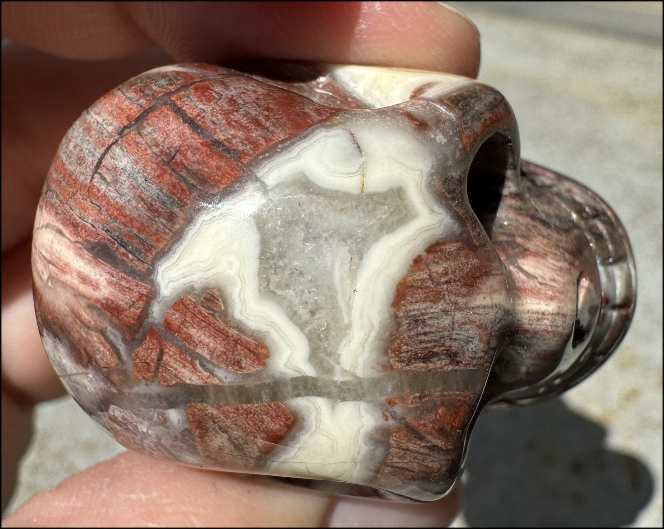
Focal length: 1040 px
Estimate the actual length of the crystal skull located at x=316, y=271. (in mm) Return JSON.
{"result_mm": 50}
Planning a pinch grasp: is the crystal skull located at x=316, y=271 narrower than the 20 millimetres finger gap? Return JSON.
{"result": false}
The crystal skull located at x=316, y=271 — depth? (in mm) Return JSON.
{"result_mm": 83}
